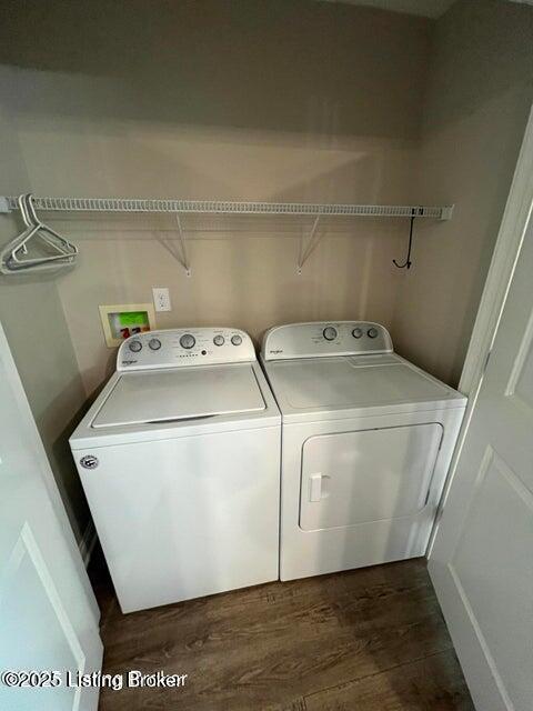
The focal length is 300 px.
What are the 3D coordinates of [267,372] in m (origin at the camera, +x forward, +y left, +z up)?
(1.44, 0.00, -0.08)

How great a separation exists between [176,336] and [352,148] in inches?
50.7

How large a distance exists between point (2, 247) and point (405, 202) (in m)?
1.86

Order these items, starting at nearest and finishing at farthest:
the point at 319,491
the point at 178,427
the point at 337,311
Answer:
the point at 178,427 < the point at 319,491 < the point at 337,311

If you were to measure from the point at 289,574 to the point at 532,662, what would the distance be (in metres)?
0.88

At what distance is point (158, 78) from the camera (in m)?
1.27

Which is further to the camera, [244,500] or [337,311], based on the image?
[337,311]

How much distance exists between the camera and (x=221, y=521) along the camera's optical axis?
120 centimetres

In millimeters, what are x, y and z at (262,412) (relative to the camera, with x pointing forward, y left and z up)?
(1101, 14, -210)

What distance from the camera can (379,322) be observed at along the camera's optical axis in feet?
6.14

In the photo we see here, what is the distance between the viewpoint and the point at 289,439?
1.11 m

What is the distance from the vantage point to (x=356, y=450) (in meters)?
1.18

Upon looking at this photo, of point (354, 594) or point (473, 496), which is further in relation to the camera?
point (354, 594)

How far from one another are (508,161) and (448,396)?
891 millimetres

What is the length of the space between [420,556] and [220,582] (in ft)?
3.34

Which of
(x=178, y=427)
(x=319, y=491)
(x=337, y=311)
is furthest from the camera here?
(x=337, y=311)

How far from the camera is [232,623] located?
1297 mm

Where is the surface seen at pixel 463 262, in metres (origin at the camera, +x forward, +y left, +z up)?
(1.33, -0.88, 0.41)

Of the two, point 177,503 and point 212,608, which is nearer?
point 177,503

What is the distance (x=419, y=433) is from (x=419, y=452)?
9 cm

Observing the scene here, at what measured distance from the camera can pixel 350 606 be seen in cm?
136

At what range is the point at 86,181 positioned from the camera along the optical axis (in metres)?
1.34

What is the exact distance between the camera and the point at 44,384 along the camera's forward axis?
1.25 meters
